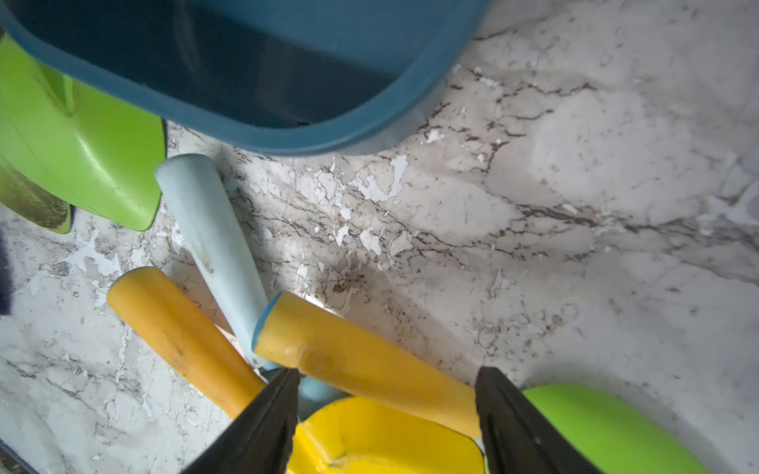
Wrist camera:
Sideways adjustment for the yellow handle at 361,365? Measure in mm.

8 millimeters to the left.

